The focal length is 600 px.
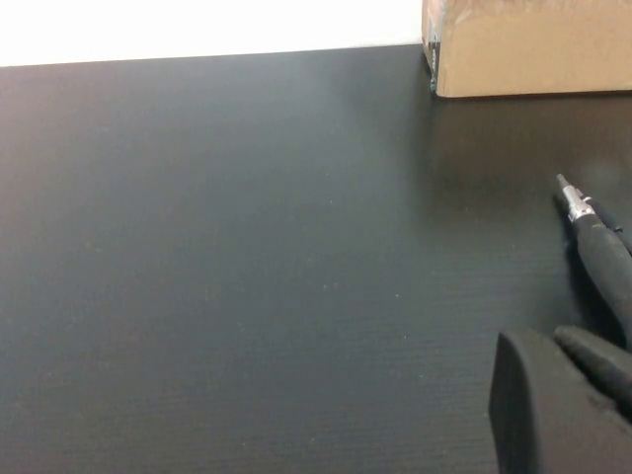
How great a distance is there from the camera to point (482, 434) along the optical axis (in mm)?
265

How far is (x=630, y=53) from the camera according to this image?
1.481ft

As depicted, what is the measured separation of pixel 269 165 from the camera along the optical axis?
436 mm

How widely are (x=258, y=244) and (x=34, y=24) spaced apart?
380 mm

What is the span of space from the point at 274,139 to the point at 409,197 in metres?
0.126

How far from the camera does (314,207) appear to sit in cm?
39.4

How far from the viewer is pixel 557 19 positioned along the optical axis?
43.3 centimetres

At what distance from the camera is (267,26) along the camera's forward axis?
57.1 centimetres

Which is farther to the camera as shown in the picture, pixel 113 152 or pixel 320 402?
pixel 113 152

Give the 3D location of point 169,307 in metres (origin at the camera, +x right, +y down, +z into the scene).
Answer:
(-0.080, 0.032, 0.334)

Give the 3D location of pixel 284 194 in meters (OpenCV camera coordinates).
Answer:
(-0.019, -0.039, 0.409)

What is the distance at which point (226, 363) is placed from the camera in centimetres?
30.3

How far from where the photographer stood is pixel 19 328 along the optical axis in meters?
0.330

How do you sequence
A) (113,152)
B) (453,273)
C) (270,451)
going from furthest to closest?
(113,152), (453,273), (270,451)

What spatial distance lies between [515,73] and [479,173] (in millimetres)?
107

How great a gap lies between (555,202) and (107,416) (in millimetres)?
290

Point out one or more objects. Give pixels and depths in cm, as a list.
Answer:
- table [248,277]: 34.8 cm

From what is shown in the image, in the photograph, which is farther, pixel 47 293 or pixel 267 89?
pixel 267 89
